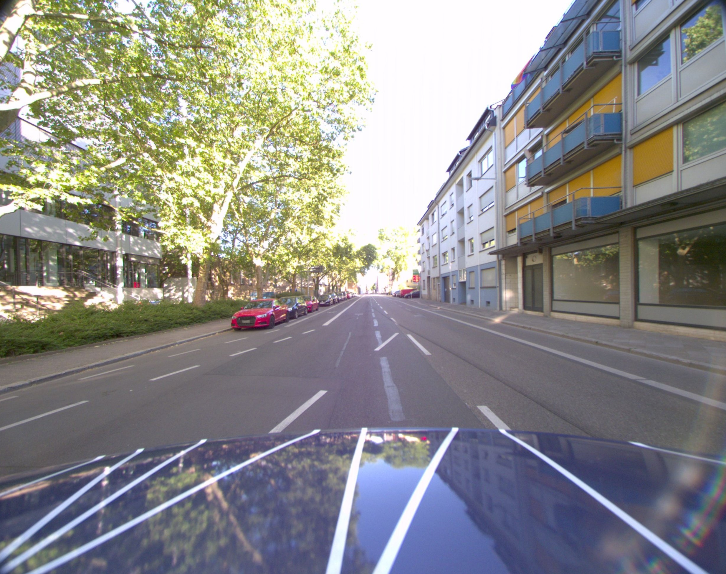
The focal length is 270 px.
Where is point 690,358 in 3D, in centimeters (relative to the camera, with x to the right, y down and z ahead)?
(722, 158, 580)

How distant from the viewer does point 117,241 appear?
1923cm

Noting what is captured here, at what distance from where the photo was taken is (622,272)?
9058 millimetres

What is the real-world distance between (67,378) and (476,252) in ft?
74.1

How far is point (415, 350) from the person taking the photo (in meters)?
7.45

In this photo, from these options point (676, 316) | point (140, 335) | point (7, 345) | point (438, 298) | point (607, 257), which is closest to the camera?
point (7, 345)

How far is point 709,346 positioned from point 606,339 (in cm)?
195

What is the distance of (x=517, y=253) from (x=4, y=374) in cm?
1989

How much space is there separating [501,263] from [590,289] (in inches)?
210

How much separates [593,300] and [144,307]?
68.6 ft

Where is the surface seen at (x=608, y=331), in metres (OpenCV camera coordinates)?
(8.46, 1.54, 9.11)

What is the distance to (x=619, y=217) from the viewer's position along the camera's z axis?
8225 mm

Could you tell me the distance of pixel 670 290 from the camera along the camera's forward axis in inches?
496

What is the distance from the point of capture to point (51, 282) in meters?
19.3

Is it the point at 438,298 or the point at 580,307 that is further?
the point at 438,298

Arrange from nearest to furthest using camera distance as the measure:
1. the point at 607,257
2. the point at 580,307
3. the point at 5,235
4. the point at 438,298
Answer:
the point at 580,307 < the point at 607,257 < the point at 5,235 < the point at 438,298

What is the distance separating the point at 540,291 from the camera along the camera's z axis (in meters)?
13.5

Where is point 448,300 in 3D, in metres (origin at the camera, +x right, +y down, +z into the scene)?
(9.90, 1.56, 30.78)

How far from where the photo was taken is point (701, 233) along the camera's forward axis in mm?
7239

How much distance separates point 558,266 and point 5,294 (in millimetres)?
26147

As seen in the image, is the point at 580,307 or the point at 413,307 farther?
the point at 413,307

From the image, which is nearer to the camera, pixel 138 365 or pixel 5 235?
pixel 138 365

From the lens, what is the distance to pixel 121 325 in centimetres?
959
